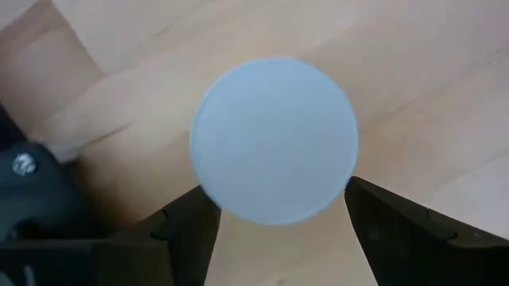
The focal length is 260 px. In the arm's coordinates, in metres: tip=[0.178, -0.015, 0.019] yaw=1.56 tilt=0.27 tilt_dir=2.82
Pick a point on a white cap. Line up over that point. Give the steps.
White cap: at (273, 139)
Going straight down, the gripper lands at: (280, 189)
Offset right in the picture ~ -0.009 m
Offset up in the picture ~ 0.025 m
Picture right, in the arm's axes = (cos(yaw), sin(yaw)) = (cos(1.56), sin(1.56)) = (0.011, 1.000)
Picture up, in the arm's axes = (-sin(yaw), cos(yaw)) = (-1.000, 0.011)
Move = offset right * picture right + offset up * picture up = -0.009 * (0.011, 1.000) + 0.025 * (-1.000, 0.011) = (-0.025, -0.009) m
Target = tip + move = (0.178, -0.015) + (-0.025, -0.009) = (0.153, -0.024) m
Length of the move = sqrt((-0.025)**2 + (-0.009)**2) = 0.027 m
Lined up before the move (within 0.02 m)? 0.027 >= 0.02, so no
